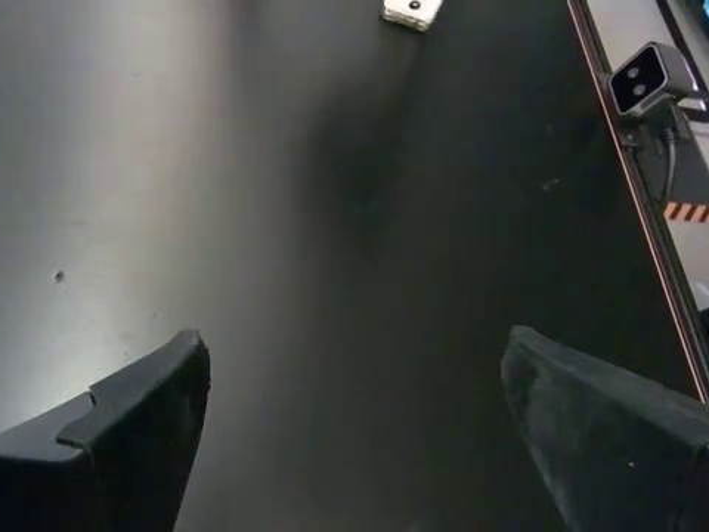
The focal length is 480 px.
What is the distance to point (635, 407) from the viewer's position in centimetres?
7.2

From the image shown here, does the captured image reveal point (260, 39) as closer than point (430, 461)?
No

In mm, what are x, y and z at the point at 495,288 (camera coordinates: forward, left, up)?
(317, -90, -15)

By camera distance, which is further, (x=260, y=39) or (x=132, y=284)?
(x=260, y=39)

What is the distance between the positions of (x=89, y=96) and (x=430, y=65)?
25.4 centimetres

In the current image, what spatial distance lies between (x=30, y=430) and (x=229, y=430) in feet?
0.610

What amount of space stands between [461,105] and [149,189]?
0.794 ft

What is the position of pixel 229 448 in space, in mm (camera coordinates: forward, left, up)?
(229, 62, -90)

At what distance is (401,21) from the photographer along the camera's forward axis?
0.399 metres

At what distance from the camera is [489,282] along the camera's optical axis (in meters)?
0.317

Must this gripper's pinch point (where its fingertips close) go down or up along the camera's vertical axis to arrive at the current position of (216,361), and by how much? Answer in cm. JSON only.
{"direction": "down", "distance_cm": 2.9}

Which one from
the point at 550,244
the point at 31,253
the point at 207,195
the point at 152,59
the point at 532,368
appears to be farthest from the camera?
the point at 550,244

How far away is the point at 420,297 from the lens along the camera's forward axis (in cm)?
29.7

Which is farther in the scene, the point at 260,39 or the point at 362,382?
the point at 260,39

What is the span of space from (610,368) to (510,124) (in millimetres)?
336

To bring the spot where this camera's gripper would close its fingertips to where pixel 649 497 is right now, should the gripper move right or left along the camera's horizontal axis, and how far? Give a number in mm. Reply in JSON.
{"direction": "right", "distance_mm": 41}

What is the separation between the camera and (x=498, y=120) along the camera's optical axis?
15.15 inches

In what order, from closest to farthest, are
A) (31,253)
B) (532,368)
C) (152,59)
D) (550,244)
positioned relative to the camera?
(532,368), (31,253), (152,59), (550,244)

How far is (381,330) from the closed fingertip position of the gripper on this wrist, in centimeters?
17.2

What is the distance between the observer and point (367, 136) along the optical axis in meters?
0.338

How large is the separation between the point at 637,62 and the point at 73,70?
42.7 centimetres

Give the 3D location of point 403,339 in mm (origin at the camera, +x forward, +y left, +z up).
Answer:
(282, -28, -43)

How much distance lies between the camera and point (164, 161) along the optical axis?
0.282m

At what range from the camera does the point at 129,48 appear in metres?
0.309

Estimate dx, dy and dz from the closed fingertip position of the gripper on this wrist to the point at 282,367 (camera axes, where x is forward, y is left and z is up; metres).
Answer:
(0.144, 0.039, -0.034)

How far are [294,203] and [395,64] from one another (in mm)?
158

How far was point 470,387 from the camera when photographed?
28.3cm
